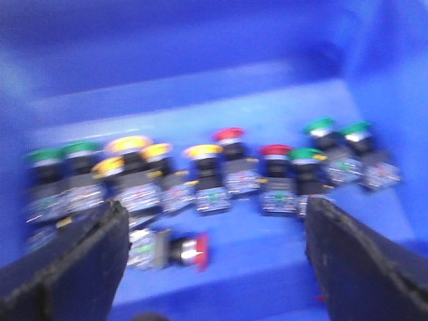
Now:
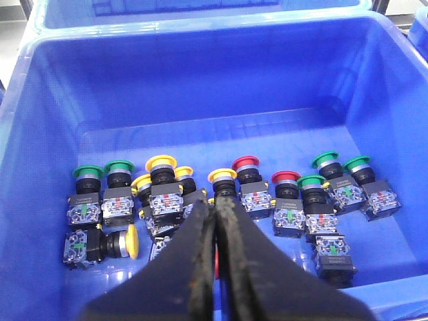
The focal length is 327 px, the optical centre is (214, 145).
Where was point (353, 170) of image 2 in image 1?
[351, 138]
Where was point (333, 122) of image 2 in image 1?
[329, 75]
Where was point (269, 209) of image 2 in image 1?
[258, 190]
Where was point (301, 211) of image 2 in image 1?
[291, 192]
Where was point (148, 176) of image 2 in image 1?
[115, 159]
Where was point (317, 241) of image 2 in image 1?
hidden
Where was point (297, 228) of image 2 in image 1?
[286, 211]
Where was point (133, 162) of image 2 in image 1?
[98, 137]
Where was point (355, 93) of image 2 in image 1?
[358, 42]
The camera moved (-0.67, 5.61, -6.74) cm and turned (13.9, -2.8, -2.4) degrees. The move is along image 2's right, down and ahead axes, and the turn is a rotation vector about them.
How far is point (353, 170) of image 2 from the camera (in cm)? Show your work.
In image 1: (351, 138)
Lens distortion: small
Corrected for the turn = (351, 138) rotated by (-13.9, 2.8, 2.4) degrees = (373, 226)
Disparity in y = 226 - 170 = 56 px
Pixels from centre = 226 - 145 = 81 px
Depth = (focal length * move down - pixels from centre * move ahead) / disparity = (327 * 5.61 - 81 * (-6.74)) / 56 = (1834.47 - (-545.94)) / 56 = 2380.41 / 56 = 42.5 cm
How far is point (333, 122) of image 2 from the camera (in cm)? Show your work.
In image 1: (329, 75)
Lens distortion: small
Corrected for the turn = (329, 75) rotated by (-13.9, 2.8, 2.4) degrees = (346, 160)
Disparity in y = 160 - 122 = 38 px
Pixels from centre = 160 - 145 = 15 px
Depth = (focal length * move down - pixels from centre * move ahead) / disparity = (327 * 5.61 - 15 * (-6.74)) / 38 = (1834.47 - (-101.1)) / 38 = 1935.57 / 38 = 50.9 cm
